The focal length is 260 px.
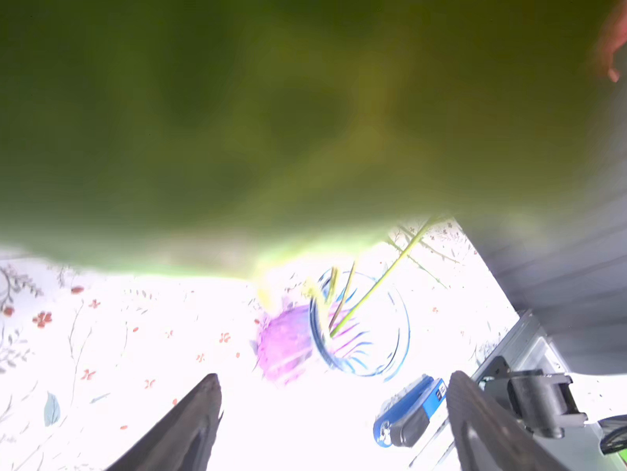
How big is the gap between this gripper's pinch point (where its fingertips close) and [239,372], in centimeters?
32.4

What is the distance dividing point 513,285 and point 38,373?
922 mm

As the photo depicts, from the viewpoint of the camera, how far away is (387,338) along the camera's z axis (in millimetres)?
475

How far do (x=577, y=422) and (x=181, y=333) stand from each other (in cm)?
58.5

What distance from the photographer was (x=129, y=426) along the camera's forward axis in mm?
313

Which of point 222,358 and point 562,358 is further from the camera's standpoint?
point 562,358

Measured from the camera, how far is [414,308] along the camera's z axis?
0.525m

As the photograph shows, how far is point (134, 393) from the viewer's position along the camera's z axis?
0.327 m

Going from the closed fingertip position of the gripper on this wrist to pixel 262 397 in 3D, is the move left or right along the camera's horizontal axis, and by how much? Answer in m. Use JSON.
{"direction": "left", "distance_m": 0.075}

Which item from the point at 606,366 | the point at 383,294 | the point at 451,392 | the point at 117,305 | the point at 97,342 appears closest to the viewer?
the point at 451,392

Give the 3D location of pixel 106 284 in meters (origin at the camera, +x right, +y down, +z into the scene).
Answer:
(-0.266, 0.059, 0.364)

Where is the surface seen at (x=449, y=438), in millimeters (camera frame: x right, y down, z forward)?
(233, 322, 429)

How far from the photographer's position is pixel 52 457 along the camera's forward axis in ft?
0.936

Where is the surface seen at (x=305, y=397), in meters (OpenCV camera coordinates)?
(-0.010, 0.220, 0.387)

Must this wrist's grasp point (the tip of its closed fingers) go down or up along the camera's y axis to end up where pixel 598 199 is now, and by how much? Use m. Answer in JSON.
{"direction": "up", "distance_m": 0.122}

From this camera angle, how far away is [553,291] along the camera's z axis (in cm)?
61.0

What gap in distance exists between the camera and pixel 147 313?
366 mm

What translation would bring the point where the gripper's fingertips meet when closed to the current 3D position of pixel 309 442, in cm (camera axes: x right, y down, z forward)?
(-1.1, 21.5, 27.0)

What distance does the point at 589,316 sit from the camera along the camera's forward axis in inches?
22.12

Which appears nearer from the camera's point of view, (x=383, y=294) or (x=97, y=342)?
(x=97, y=342)

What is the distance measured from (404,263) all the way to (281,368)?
0.331 meters

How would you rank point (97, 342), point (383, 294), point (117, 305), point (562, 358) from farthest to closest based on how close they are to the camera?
point (562, 358)
point (383, 294)
point (117, 305)
point (97, 342)

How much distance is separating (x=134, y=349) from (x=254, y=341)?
0.474 ft

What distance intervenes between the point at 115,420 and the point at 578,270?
87.6cm

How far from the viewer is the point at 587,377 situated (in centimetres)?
37.7

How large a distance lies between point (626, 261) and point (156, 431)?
803 millimetres

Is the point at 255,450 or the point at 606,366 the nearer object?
the point at 255,450
